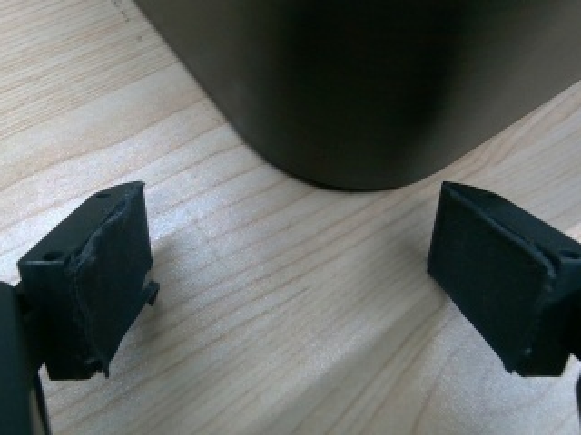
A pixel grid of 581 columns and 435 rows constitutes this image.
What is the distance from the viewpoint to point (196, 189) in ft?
0.362

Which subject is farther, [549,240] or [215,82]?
[215,82]

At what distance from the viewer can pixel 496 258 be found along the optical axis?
76 mm

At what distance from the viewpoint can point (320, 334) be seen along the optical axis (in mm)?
96

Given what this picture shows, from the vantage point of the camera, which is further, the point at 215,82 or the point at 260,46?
the point at 215,82

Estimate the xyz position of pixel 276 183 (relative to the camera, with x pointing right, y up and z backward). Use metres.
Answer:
(-0.004, 0.010, -0.113)

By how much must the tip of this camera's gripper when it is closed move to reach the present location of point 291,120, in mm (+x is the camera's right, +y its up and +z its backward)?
(2, 18, 15)

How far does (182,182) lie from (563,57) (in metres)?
0.101

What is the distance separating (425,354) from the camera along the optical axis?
0.316 ft

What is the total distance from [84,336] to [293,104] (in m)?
0.062

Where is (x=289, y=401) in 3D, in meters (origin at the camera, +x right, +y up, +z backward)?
(0.000, -0.042, -0.090)

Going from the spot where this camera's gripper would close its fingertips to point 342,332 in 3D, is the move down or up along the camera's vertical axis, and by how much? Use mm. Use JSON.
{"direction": "down", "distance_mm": 33}

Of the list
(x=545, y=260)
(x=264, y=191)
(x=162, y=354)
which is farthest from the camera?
(x=264, y=191)

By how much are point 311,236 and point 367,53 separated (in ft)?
0.168

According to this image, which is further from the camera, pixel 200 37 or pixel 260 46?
pixel 200 37

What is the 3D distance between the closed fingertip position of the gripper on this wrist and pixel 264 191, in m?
0.007

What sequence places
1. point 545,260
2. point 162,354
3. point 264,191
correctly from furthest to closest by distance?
point 264,191
point 162,354
point 545,260

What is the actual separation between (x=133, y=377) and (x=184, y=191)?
50 mm

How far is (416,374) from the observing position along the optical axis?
9.4 centimetres

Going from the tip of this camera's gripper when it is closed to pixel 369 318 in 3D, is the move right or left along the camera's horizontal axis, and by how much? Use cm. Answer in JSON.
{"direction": "right", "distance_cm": 2.2}

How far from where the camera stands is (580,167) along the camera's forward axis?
0.123 m

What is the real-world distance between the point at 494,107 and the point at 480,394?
0.223 feet

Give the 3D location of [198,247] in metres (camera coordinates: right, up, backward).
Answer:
(-0.024, -0.008, -0.103)

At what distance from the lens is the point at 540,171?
0.122 m

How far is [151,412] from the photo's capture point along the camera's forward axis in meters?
0.086

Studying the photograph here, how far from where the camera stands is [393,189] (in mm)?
115

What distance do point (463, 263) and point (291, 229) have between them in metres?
0.043
